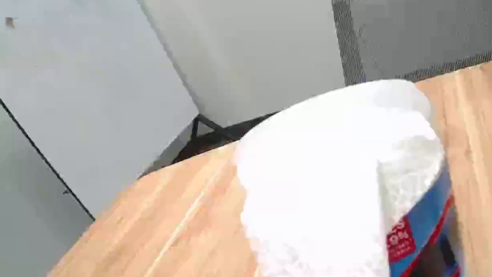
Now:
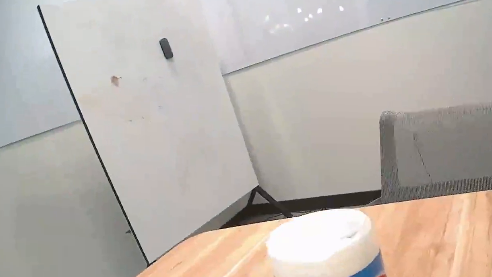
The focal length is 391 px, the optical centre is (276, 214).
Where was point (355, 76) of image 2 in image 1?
out of view
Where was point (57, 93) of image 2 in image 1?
out of view
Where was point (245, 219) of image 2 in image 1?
[191, 153]
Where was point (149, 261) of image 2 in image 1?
[97, 220]
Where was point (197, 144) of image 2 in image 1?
[121, 79]
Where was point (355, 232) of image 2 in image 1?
[409, 113]
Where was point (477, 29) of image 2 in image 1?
out of view
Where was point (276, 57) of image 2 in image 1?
out of view
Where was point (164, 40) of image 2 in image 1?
out of view
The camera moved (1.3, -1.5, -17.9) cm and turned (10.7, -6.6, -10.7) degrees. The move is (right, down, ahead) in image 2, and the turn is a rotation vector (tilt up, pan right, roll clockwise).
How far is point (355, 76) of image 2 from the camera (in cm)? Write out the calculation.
Same point in image 1: out of view, so can't triangulate
Depth by eye ≈ 253.0 cm
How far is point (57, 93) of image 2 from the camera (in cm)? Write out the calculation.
Same point in image 1: out of view, so can't triangulate
Depth by eye ≈ 203.6 cm
